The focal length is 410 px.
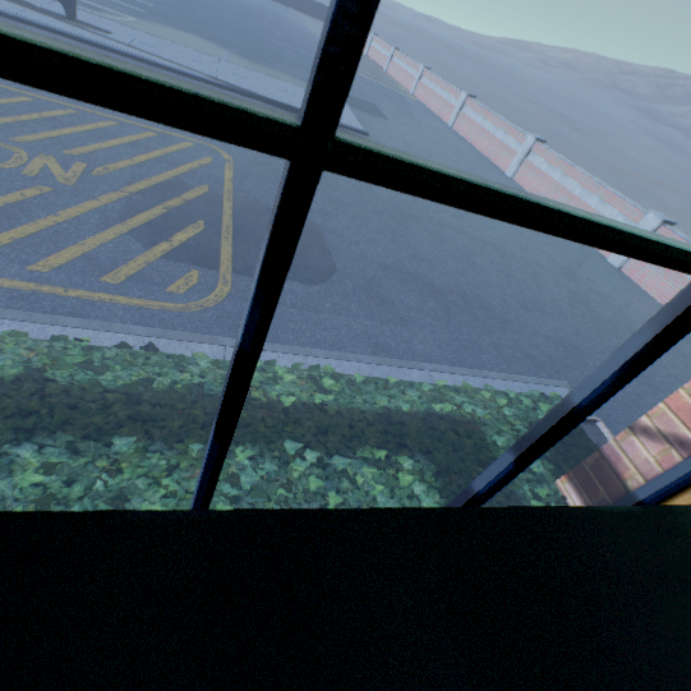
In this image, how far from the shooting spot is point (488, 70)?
226 feet

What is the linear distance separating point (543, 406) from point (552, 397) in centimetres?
18

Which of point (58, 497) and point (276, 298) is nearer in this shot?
point (276, 298)

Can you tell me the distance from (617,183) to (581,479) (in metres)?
41.6

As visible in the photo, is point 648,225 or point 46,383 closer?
point 46,383

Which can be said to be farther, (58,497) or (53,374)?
(53,374)

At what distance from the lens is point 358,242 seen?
6964 mm

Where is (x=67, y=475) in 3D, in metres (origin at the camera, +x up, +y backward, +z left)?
(-0.53, -1.65, 1.14)

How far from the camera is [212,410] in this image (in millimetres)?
2138

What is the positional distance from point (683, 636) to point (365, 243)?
6.69 meters

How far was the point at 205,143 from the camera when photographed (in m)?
7.68

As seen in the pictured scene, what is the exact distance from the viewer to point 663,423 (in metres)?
2.18

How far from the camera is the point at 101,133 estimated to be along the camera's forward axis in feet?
21.2

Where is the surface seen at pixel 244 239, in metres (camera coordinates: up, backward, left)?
(1.53, -5.72, 1.46)

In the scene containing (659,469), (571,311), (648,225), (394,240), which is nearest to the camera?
(659,469)

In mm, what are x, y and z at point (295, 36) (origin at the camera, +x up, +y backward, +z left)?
(20108, -25332, 3257)

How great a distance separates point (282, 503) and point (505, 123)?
18475mm

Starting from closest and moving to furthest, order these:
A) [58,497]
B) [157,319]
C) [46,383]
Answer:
[58,497] → [46,383] → [157,319]

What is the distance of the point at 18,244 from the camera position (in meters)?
4.07

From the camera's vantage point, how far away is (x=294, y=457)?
213cm

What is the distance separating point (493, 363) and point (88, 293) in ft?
16.4

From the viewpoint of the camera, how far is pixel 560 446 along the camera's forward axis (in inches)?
118

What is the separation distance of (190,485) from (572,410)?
1553 millimetres
